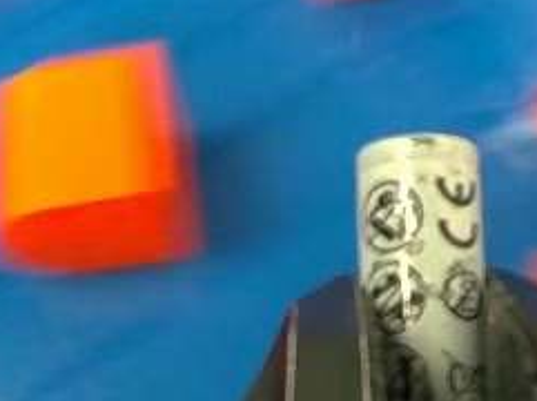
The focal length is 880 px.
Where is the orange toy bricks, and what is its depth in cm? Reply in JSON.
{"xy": [83, 152], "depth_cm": 16.2}
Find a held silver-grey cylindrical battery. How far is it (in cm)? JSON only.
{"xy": [422, 362], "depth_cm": 8.8}
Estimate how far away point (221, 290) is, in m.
0.176
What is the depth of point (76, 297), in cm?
17.7
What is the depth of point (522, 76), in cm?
19.4
